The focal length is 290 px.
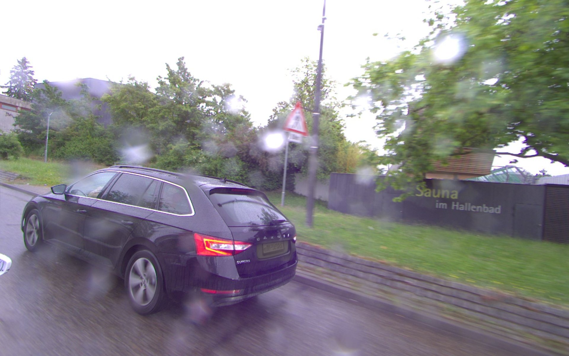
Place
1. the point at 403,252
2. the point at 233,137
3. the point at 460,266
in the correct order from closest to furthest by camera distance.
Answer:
the point at 460,266 < the point at 403,252 < the point at 233,137

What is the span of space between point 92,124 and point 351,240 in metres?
31.8

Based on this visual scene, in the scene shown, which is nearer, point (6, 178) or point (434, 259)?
point (434, 259)

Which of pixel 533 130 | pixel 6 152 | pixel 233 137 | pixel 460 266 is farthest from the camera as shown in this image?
pixel 233 137

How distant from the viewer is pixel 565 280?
443 cm

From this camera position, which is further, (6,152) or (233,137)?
(233,137)

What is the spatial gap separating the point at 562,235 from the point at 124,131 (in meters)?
36.6

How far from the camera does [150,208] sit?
3.15 metres

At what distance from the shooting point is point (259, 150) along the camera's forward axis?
21878 millimetres

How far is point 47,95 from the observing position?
104 ft

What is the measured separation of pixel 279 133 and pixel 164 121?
10.7 m

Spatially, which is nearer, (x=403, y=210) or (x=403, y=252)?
(x=403, y=252)

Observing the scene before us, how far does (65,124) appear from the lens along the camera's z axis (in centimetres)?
2779

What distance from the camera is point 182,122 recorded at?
90.5ft

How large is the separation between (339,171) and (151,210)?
2202cm

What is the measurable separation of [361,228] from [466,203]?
14.6 meters

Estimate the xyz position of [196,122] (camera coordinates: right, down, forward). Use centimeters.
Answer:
(-785, -538, 2585)

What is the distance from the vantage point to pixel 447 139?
6.34 m

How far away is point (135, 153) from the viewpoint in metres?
27.9

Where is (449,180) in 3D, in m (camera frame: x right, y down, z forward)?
(10.41, -0.34, 18.60)

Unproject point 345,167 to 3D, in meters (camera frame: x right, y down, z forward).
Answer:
(5.21, -1.57, 25.43)

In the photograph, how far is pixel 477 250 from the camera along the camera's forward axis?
5.98 metres

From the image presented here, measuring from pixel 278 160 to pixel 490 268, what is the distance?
60.9ft
